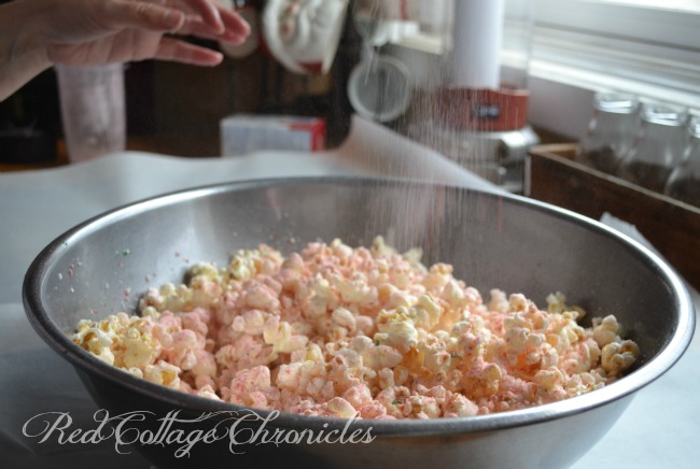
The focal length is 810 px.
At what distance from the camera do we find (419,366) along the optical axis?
623 millimetres

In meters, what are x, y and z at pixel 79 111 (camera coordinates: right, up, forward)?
(-0.51, 0.23, 1.51)

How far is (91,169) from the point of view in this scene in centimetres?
124

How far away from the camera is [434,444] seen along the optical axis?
443 mm

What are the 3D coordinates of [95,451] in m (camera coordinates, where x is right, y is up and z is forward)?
(-0.21, -0.18, 0.66)

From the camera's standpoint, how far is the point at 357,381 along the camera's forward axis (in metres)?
0.59

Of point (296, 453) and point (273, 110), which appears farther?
point (273, 110)

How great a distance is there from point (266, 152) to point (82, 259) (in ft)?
2.17

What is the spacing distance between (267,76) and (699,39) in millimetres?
923

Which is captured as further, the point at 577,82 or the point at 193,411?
the point at 577,82

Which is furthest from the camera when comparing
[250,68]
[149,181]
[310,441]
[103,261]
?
[250,68]

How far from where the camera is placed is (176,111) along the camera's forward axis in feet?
6.01

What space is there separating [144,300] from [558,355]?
40 centimetres

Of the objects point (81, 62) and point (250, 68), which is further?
point (250, 68)

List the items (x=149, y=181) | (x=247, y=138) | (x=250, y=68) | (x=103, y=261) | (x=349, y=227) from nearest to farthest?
(x=103, y=261) → (x=349, y=227) → (x=149, y=181) → (x=247, y=138) → (x=250, y=68)

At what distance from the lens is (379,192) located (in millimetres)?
919

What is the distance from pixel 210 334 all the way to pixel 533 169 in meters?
0.59

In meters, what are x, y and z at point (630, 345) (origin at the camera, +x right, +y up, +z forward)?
(0.23, -0.09, 0.67)

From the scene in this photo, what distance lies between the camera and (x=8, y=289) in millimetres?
941

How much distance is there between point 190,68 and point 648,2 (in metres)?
0.96

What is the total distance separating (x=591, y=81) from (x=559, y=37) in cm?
21

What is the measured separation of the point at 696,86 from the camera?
118 centimetres

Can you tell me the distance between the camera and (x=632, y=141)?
3.62 ft
